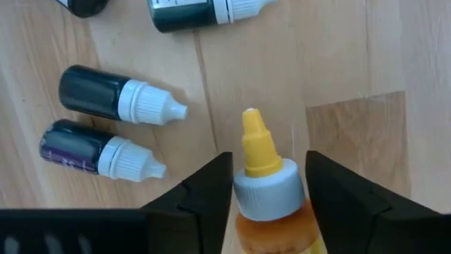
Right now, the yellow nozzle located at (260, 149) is 2 centimeters from the gripper tips.
